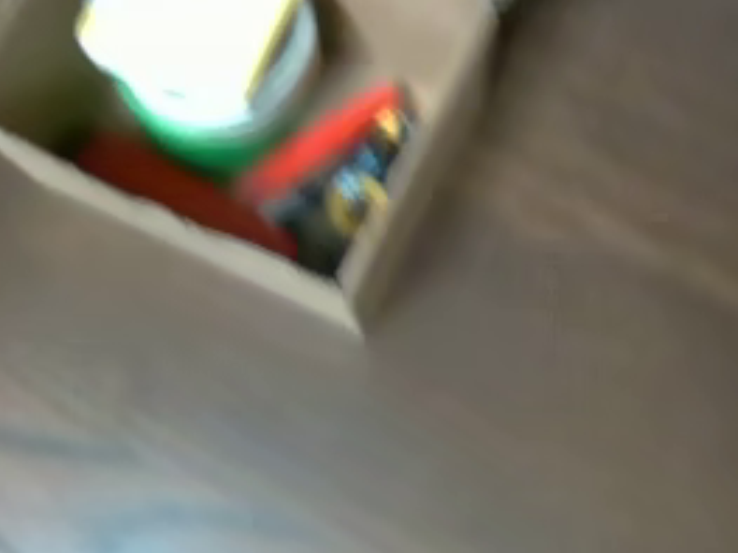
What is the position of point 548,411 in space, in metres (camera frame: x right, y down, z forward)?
(0.085, 0.065, 0.434)

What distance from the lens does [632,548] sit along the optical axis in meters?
0.417

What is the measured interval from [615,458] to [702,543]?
5.4cm

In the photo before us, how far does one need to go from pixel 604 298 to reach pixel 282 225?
16.0 centimetres

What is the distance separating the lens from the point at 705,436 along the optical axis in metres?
0.427

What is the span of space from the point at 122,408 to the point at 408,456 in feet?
0.471

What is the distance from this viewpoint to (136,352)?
452 millimetres

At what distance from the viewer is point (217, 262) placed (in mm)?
440

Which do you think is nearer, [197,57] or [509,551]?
[197,57]

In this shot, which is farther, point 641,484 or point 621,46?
point 621,46

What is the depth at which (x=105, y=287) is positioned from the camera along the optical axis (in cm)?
46.1

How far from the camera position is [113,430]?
1.453 ft

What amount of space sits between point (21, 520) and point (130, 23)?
24.2cm

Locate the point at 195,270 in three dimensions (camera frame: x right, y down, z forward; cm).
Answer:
(-8.8, -0.2, 46.0)

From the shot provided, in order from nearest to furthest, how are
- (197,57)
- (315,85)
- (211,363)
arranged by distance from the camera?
1. (197,57)
2. (211,363)
3. (315,85)

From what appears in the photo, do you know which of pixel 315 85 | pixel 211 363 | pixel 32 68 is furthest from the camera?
pixel 315 85

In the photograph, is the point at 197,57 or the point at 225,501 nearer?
the point at 197,57

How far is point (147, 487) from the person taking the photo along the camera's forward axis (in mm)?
435

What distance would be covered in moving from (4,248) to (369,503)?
0.230m

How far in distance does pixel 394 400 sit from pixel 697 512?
0.149m

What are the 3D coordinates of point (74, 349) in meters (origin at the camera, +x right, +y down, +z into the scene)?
(-0.149, 0.037, 0.454)

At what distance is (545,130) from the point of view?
18.44 inches

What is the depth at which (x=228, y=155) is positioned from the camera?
43.7 centimetres
